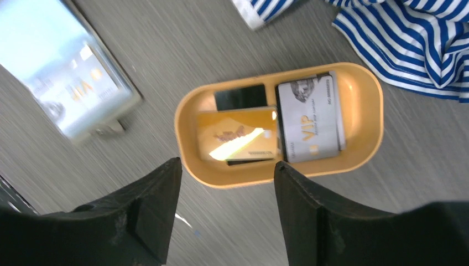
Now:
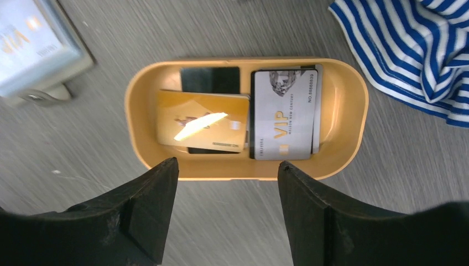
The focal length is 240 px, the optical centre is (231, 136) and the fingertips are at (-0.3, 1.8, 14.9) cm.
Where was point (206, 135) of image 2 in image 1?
[242, 146]
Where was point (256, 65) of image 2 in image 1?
[278, 78]
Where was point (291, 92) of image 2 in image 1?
[311, 97]
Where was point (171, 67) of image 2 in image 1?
[206, 92]
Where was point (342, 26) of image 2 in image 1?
[346, 37]
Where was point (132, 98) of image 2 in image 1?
[179, 122]
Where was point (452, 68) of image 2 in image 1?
[451, 54]
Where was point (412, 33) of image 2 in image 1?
[408, 31]
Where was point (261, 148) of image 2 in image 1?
[293, 151]
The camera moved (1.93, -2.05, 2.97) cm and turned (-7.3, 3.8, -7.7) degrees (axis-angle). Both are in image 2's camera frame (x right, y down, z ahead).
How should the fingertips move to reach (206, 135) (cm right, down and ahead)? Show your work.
Match in image 1: (242, 146)
Lens distortion: small
Without the rotation = (242, 146) rotated by (7.3, -3.8, 7.7) degrees = (227, 116)
Shift in x = 227 − 206 = 21 px
Pixels from centre = 227 − 231 = -4 px
Depth = (focal length × move right − pixels from centre × move ahead) ÷ shift = (240 × 1.93 − (-4) × 2.97) ÷ 21 = (463.2 − (-11.88)) ÷ 21 = 475.08 ÷ 21 = 22.6 cm
Right of the camera = (x − centre x) × depth ÷ focal length = (206 − 231) × 22.6 ÷ 240 = -2.4 cm
Down from the camera = (y − centre y) × depth ÷ focal length = (135 − 136) × 22.6 ÷ 240 = -0.1 cm
From the fingertips = (right, down, depth) − fingertips = (-2.4, -0.1, 22.6) − (-0.3, 1.8, 14.9) = (-2.1, -1.9, 7.7) cm
Would the fingertips close on that exact spot? no
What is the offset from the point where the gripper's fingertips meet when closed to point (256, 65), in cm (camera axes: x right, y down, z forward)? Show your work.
Match in image 1: (278, 78)
Lens distortion: small
Without the rotation = (278, 78) rotated by (7.3, -3.8, 7.7) degrees = (273, 51)
Shift in x = 273 − 256 = 17 px
Pixels from centre = 273 − 231 = 42 px
Depth = (focal length × move right − pixels from centre × move ahead) ÷ shift = (240 × 1.93 − 42 × 2.97) ÷ 17 = (463.2 − 124.74) ÷ 17 = 338.46 ÷ 17 = 19.9 cm
Right of the camera = (x − centre x) × depth ÷ focal length = (256 − 231) × 19.9 ÷ 240 = 2.1 cm
Down from the camera = (y − centre y) × depth ÷ focal length = (65 − 136) × 19.9 ÷ 240 = -5.9 cm
From the fingertips = (right, down, depth) − fingertips = (2.1, -5.9, 19.9) − (-0.3, 1.8, 14.9) = (2.4, -7.7, 5.0) cm
Would the fingertips close on that exact spot? no
